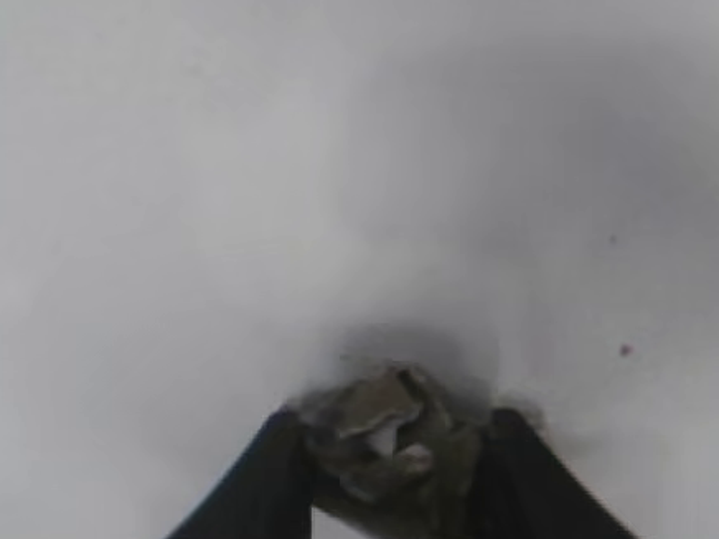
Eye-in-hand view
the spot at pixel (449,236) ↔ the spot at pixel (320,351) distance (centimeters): 3
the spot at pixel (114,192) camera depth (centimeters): 12
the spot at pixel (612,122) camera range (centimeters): 11
